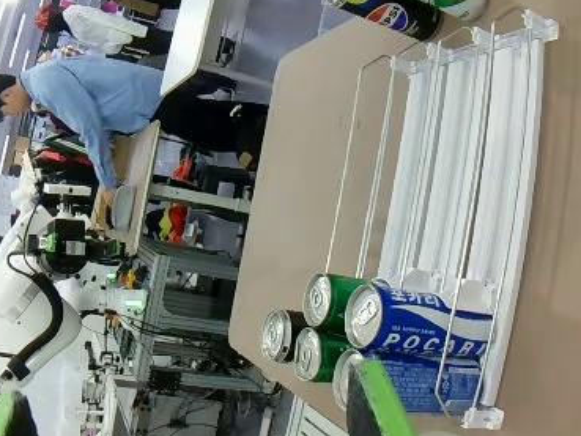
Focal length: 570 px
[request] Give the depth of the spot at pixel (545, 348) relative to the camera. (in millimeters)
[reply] 452 millimeters
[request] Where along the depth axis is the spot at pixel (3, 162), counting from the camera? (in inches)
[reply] 203.2 inches
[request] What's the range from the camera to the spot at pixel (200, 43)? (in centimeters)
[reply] 189.8 centimeters
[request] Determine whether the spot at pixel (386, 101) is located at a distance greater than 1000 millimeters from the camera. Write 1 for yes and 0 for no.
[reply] 0
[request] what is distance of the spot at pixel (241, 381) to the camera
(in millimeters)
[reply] 2808 millimeters
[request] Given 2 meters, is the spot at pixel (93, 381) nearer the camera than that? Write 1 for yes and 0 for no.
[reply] 0
